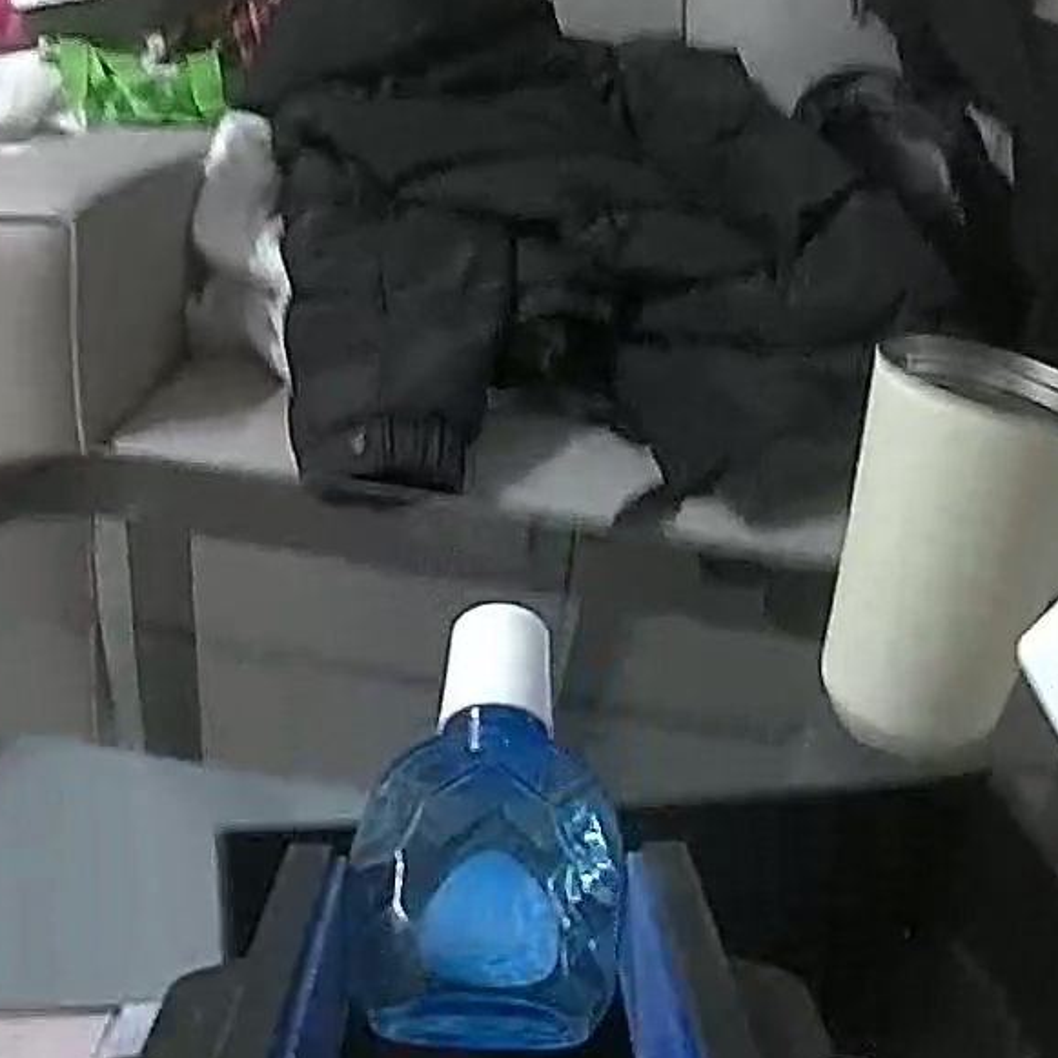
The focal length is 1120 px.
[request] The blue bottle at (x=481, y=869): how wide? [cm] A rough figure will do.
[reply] 3 cm
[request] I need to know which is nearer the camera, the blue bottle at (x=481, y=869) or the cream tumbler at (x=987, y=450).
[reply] the blue bottle
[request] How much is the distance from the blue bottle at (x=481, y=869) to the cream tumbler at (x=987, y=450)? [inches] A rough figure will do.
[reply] 10 in
